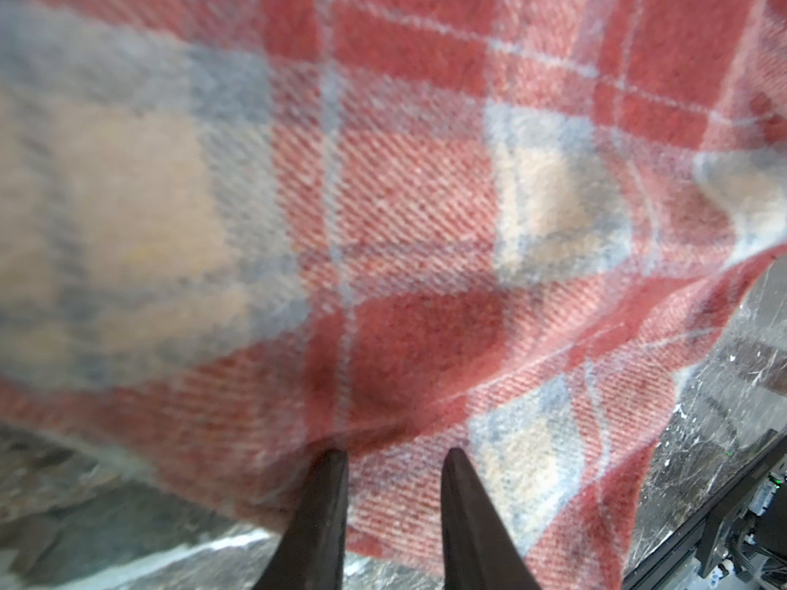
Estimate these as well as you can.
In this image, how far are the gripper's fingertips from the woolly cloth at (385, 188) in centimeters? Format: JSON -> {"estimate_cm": 6.7}
